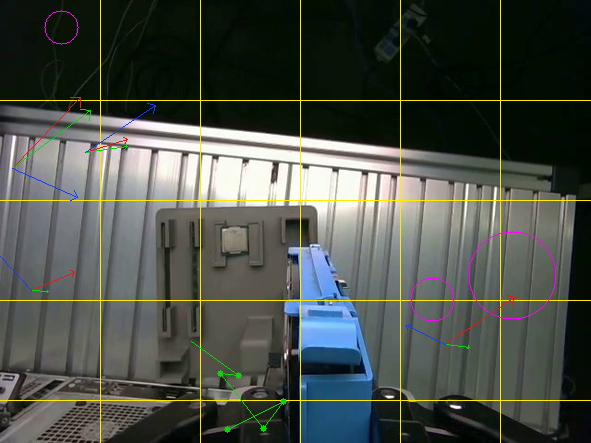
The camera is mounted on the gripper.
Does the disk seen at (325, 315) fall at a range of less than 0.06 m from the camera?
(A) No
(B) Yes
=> A
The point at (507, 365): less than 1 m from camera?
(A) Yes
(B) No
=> A
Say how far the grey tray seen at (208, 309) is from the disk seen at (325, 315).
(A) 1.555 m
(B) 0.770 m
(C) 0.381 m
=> C
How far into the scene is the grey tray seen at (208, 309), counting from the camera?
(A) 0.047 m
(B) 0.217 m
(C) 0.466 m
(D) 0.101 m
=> C
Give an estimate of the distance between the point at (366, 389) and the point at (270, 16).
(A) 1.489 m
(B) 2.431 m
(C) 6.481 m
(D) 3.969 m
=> A
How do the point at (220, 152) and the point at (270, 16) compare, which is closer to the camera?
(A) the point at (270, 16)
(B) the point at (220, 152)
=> B
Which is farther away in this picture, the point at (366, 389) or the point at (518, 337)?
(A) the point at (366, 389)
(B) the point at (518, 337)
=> B
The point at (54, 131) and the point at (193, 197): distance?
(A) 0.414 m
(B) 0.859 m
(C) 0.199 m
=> C
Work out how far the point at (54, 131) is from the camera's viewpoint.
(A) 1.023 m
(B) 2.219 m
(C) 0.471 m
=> C
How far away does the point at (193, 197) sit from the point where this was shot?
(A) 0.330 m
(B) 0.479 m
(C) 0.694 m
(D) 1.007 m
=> B
